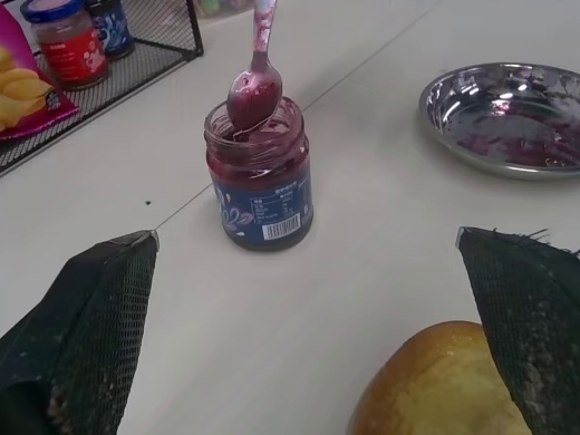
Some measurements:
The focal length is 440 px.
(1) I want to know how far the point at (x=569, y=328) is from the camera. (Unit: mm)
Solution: 68
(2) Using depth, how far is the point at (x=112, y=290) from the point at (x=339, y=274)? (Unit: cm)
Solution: 19.6
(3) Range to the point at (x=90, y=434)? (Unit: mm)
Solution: 66
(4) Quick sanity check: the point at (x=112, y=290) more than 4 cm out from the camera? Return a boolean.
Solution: True
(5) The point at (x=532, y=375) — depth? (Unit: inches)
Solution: 3.1
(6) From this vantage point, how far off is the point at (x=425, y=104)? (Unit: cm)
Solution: 33.3
